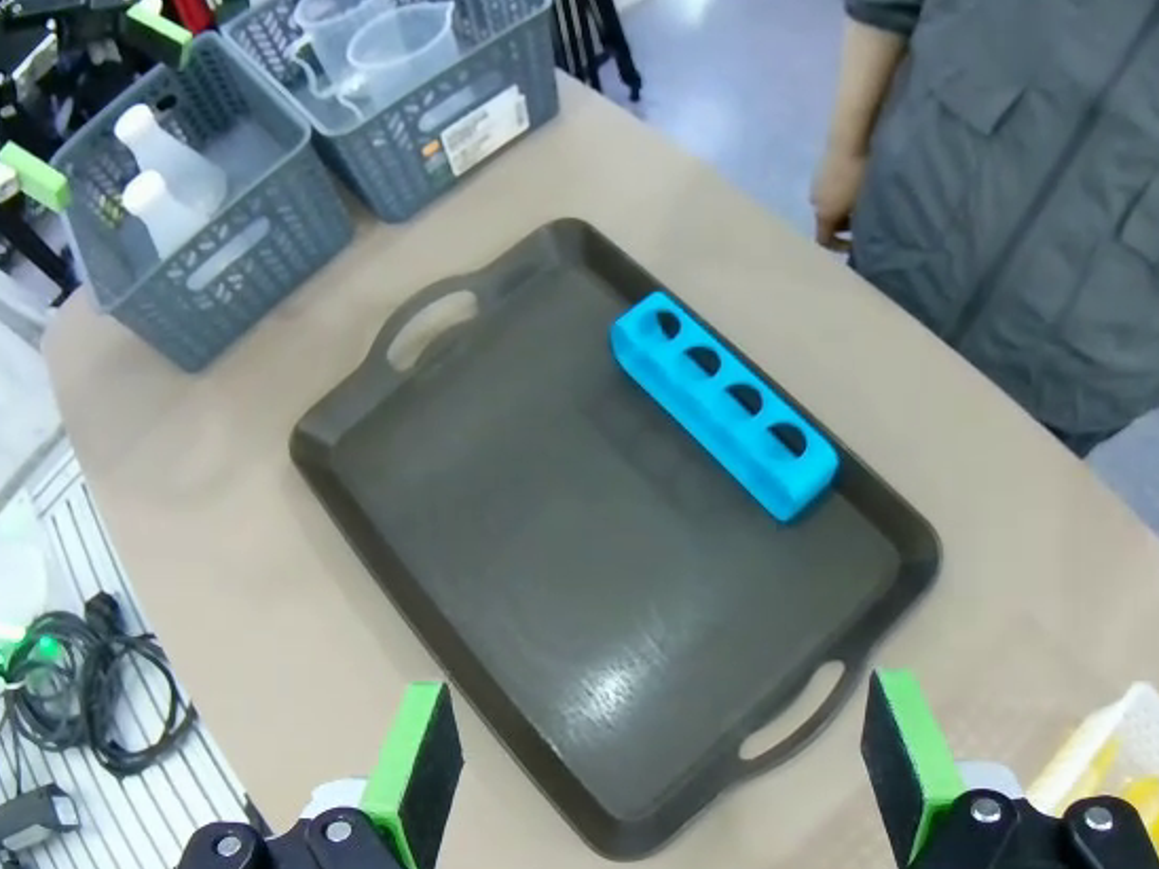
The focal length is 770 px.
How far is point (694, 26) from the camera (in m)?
2.03
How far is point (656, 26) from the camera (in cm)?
203.8
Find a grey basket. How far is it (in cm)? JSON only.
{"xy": [191, 301], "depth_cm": 53.3}
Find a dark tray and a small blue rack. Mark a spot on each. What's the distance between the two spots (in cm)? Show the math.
Dark tray: at (622, 614), depth: about 48.5 cm
Small blue rack: at (718, 398), depth: about 47.3 cm
Offset across the image: about 14.9 cm
Depth offset = 48.5 - 47.3 = 1.2 cm
Distance = sqrt(offset across the image^2 + depth offset^2) = sqrt(14.9^2 + 1.2^2) = 14.9 cm
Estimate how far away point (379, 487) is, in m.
0.54
